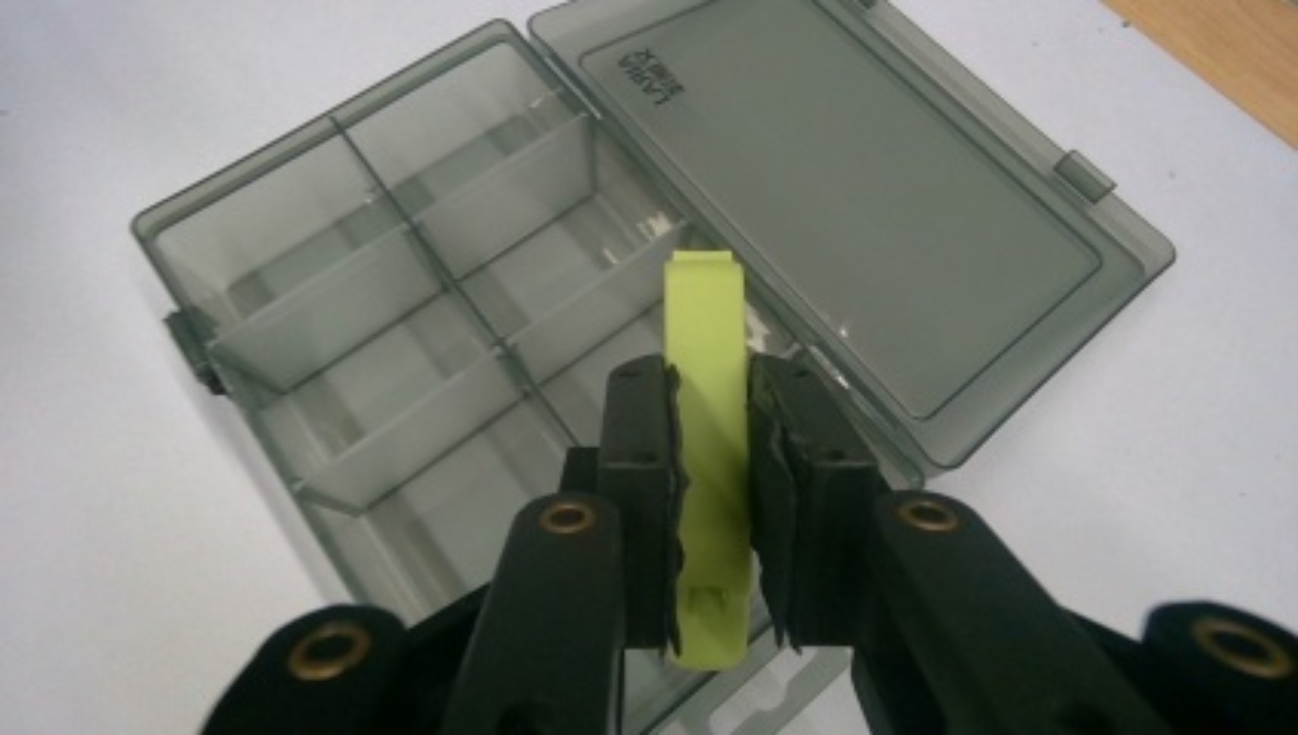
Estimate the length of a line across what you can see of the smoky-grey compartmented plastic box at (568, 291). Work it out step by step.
Physical size ≈ 28.9 cm
Edges: (215, 385), (1079, 155)
Size in the image = sqrt((1079 - 215)^2 + (385 - 155)^2) = 894 px
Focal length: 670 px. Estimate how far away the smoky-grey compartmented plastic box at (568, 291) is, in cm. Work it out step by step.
Distance = focal length * physical size / size in the image = 670 * 28.9 / 894 = 21.7 cm
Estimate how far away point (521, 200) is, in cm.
21.6
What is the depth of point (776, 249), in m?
0.229
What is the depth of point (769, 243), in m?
0.230
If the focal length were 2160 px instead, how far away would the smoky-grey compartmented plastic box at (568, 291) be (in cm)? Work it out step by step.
Distance = focal length * physical size / size in the image = 2160 * 28.9 / 894 = 69.8 cm
